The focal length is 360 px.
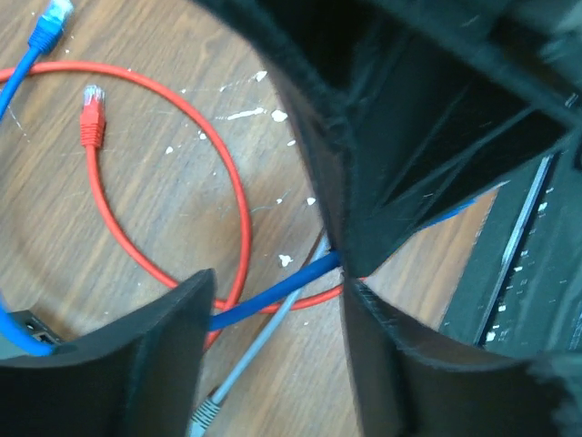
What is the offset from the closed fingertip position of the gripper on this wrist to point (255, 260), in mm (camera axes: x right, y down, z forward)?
(-21, 3, 102)

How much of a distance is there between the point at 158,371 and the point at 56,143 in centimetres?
22.6

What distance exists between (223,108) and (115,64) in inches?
3.34

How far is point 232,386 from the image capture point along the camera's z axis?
0.23 meters

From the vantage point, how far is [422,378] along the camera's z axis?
5.7 centimetres

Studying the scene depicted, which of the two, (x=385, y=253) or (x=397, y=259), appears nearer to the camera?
(x=385, y=253)

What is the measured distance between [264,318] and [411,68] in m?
0.21

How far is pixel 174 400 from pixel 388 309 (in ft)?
0.21

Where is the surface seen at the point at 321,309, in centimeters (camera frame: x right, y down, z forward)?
(1.7, 6.3, 25.1)

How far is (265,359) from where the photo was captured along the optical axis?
241mm

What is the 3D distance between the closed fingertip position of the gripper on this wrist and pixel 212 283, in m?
0.03

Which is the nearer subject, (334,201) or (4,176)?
(334,201)

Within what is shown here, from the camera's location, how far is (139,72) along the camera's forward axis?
10.25 inches

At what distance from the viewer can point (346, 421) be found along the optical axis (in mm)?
242

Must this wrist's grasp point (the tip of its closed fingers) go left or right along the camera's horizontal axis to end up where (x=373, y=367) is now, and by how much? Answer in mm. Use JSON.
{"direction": "right", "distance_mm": 28}

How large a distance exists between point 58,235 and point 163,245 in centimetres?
6.9

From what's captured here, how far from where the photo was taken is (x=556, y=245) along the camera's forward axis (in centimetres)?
28.2

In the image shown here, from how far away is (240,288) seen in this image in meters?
0.24

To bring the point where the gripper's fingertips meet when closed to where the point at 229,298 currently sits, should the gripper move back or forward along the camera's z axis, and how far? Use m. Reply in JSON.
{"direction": "forward", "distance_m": 0.087}

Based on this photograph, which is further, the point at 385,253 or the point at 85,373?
the point at 385,253

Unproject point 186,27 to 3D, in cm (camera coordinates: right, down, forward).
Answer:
(-8.5, -14.9, 27.1)

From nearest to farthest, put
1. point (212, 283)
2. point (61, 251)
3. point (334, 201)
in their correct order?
point (334, 201)
point (212, 283)
point (61, 251)

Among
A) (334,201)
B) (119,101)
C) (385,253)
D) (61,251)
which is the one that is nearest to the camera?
(334,201)

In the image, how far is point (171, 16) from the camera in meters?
0.27

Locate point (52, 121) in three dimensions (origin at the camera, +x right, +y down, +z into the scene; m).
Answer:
(-0.172, -0.070, 0.246)

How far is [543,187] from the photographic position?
0.958 ft
